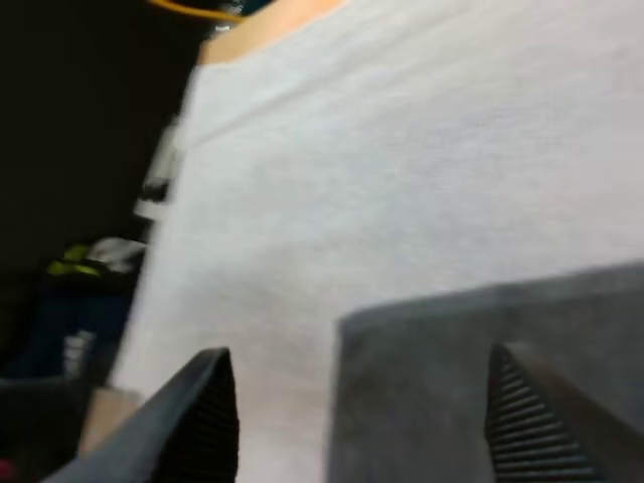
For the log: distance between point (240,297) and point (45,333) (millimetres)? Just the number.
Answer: 1040
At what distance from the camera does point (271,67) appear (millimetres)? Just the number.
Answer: 632
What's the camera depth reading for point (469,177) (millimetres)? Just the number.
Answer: 413
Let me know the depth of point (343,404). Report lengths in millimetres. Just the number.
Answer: 436
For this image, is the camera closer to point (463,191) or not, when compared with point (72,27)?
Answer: Yes
